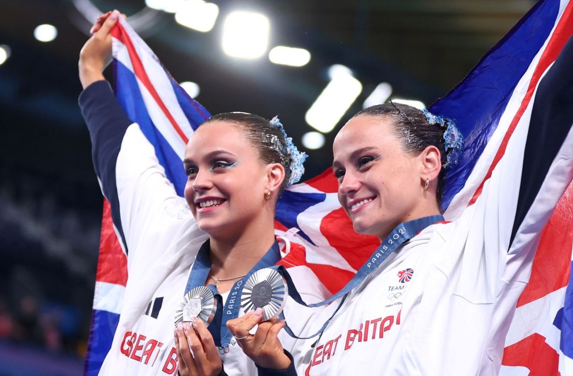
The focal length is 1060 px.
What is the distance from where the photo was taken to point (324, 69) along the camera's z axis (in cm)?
920

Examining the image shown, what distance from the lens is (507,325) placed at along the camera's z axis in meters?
2.27

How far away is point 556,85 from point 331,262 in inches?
39.6

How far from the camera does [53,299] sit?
48.3 feet

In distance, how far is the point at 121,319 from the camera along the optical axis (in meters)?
2.51

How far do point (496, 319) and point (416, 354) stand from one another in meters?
0.31

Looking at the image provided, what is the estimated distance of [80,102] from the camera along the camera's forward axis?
10.6 ft

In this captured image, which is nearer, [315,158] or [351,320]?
[351,320]

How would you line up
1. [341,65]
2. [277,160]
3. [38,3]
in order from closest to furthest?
1. [277,160]
2. [341,65]
3. [38,3]

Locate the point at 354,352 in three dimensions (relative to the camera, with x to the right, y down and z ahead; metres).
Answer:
(0.13, 0.32, 2.07)

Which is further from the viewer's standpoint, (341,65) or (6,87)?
(6,87)

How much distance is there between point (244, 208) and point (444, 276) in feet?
1.98

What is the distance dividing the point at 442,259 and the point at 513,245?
17 cm

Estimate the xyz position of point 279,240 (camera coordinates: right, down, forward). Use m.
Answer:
(-0.02, 0.15, 2.97)

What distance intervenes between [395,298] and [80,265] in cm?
1424

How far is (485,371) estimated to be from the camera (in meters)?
2.17

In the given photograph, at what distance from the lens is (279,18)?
861 cm

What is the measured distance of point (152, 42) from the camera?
10.7 meters

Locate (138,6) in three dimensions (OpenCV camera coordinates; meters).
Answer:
(-1.37, -1.68, 10.06)

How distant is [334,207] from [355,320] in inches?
36.6

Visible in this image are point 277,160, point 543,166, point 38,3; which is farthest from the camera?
point 38,3

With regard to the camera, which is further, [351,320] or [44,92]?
[44,92]

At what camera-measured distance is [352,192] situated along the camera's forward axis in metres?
2.29
